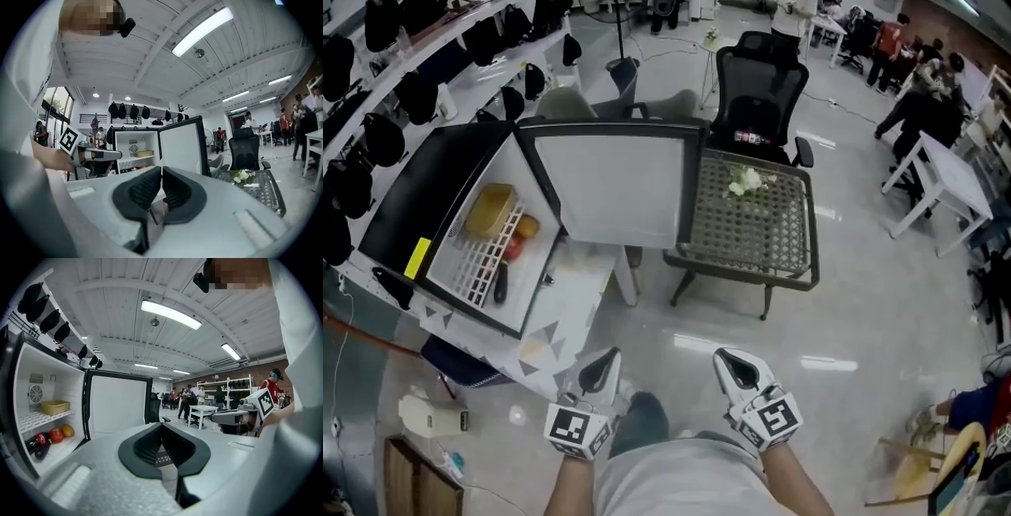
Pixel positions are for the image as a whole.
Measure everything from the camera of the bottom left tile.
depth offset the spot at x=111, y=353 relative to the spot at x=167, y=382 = -1.13 m
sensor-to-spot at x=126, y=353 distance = 3.38 m
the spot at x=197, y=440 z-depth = 0.05 m
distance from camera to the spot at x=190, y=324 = 1.25 m
